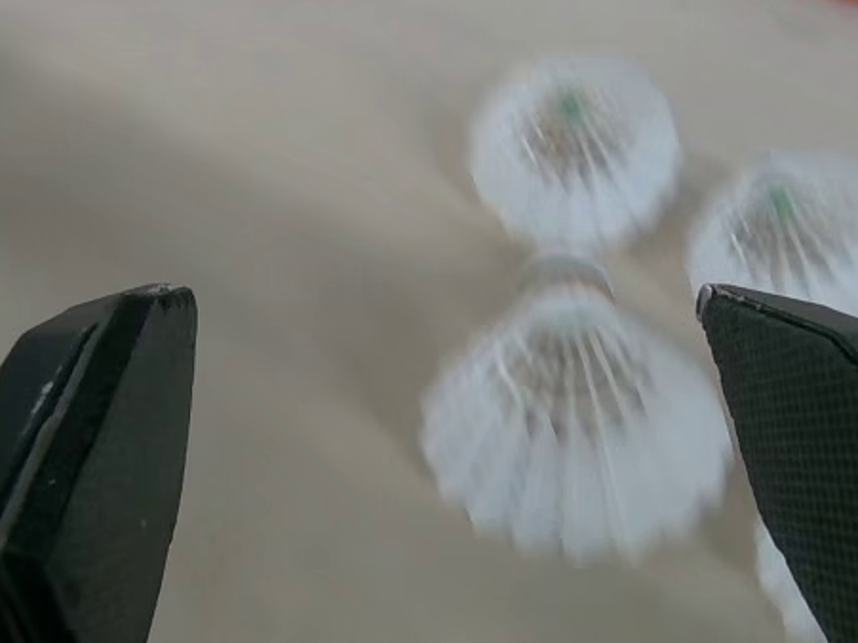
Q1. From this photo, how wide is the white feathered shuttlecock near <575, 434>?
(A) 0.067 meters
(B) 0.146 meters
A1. A

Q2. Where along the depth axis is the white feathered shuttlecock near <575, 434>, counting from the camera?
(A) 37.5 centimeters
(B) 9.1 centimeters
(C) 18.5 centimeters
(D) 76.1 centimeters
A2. C

